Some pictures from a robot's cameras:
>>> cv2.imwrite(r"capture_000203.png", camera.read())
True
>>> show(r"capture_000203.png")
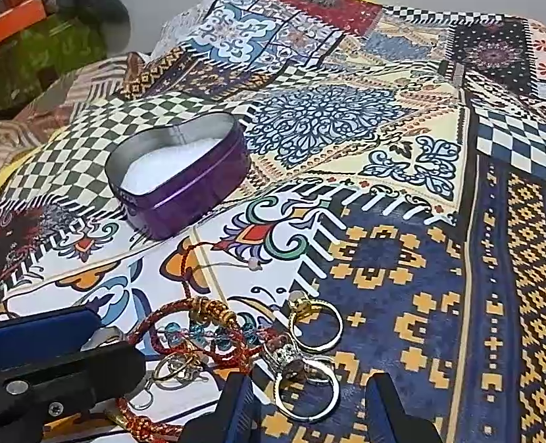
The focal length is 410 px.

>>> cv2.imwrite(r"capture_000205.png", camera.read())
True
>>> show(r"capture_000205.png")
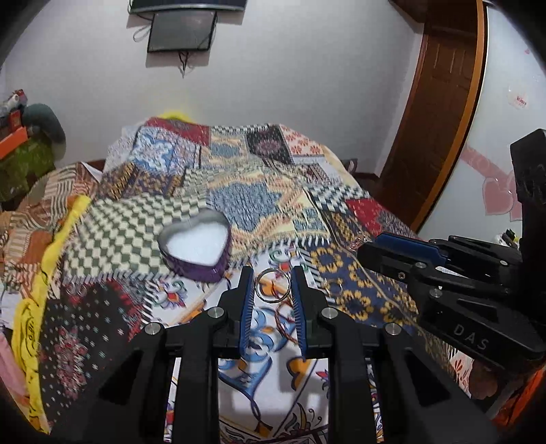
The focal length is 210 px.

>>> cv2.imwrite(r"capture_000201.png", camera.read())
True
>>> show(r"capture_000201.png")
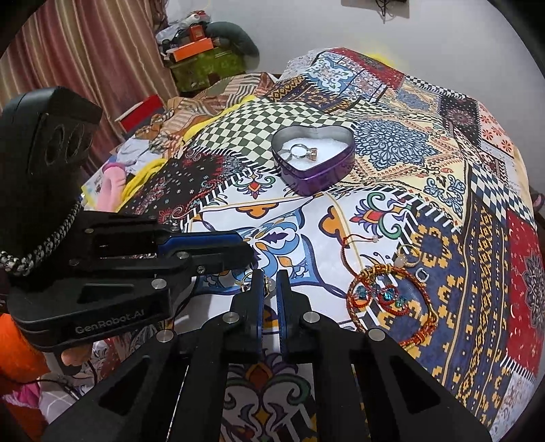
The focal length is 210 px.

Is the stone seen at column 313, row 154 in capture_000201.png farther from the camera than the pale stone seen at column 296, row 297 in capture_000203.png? yes
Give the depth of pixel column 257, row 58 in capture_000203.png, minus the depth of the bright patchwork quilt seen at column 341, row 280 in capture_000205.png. 31.1cm
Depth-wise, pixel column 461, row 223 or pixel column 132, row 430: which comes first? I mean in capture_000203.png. pixel column 132, row 430
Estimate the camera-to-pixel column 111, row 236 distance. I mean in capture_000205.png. 24.7cm
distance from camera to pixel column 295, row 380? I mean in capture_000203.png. 12.7cm
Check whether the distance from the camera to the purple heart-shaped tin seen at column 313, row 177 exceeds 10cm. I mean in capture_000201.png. yes
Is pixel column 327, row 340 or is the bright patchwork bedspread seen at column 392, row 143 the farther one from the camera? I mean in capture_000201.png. the bright patchwork bedspread seen at column 392, row 143
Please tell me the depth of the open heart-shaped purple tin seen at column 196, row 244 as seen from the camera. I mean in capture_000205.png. 25.8cm
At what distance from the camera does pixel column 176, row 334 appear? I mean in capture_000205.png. 6.8cm
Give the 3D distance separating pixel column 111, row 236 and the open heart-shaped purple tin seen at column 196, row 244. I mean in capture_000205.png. 14.5cm
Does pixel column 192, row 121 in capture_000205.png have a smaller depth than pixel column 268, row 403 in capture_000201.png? no
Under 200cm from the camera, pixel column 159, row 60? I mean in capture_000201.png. yes
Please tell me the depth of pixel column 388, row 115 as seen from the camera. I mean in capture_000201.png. 28.5cm
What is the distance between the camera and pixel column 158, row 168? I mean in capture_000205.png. 46.4cm
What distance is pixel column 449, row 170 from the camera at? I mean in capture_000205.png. 87.5cm
